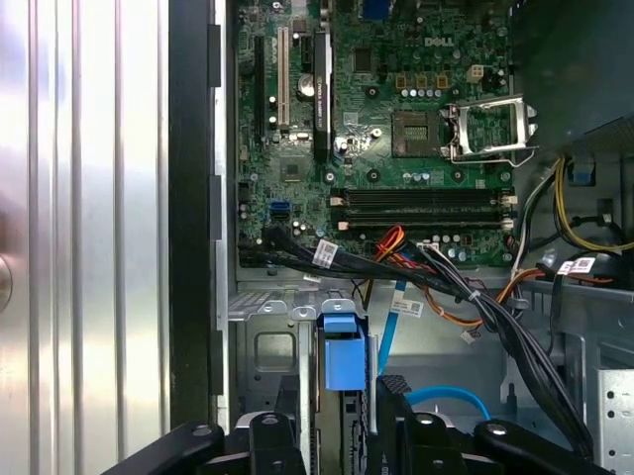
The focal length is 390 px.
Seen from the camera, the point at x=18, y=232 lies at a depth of 36.1 centimeters.
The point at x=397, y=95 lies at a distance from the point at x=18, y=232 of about 37.0 centimeters.
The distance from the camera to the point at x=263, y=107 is 33.8 centimeters.
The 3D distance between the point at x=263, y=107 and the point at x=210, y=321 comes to 21.5 centimeters.
